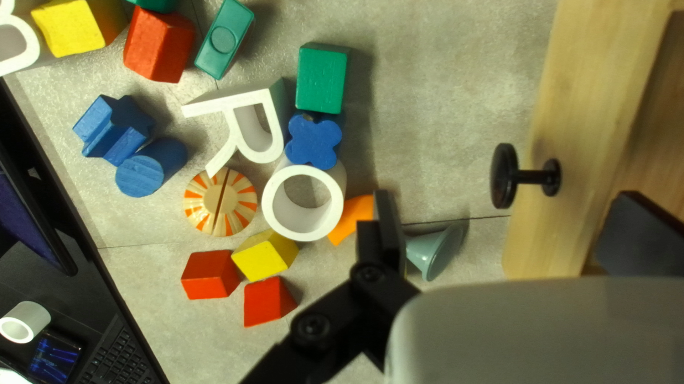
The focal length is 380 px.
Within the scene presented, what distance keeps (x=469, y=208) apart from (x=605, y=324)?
0.844 feet

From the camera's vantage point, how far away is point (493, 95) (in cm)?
27.7

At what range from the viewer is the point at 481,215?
1.061ft

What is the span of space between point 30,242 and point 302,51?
37.6 cm

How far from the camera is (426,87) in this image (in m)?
0.278

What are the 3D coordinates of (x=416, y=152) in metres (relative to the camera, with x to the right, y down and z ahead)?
(0.059, -0.033, 0.302)

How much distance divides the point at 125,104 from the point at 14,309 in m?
0.637

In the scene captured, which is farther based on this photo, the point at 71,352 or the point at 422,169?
the point at 71,352

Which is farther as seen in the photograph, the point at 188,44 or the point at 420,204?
the point at 420,204

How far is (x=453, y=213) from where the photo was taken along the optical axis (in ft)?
1.067

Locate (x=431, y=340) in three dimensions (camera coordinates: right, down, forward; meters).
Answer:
(0.017, 0.027, 0.071)

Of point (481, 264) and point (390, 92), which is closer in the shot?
point (390, 92)

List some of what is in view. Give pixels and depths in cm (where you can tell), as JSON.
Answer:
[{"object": "grey-green funnel", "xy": [433, 250], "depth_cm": 29.6}, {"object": "black knob", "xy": [504, 175]}, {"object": "white ring", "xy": [304, 203]}, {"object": "laptop", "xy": [110, 363], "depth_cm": 73.1}]

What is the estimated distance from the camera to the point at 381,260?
113 millimetres

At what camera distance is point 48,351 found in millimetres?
744

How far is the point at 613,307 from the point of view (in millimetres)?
75

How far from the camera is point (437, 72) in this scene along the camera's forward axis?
27.3cm

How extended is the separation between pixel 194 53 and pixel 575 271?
0.275 meters
